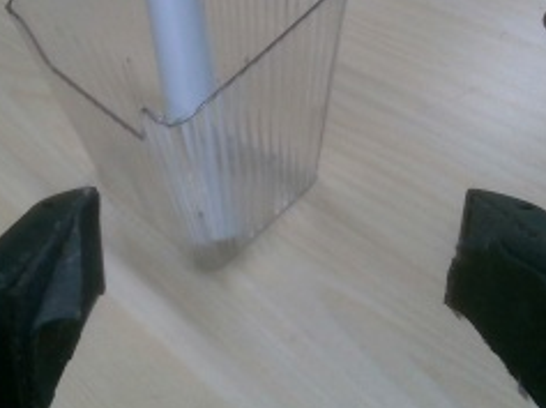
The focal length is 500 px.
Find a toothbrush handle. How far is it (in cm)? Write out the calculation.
Pixel: (176, 24)
Edges: (148, 15), (200, 6)
Size in pixels = sqrt((200 - 148)^2 + (15 - 6)^2) = 53 px
True size: about 2.3 cm
Depth = focal length * true size / size in pixels = 500 * 2.3 / 53 = 21.7 cm
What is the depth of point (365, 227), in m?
0.25
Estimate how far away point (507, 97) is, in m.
0.29
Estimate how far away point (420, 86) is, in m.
0.30
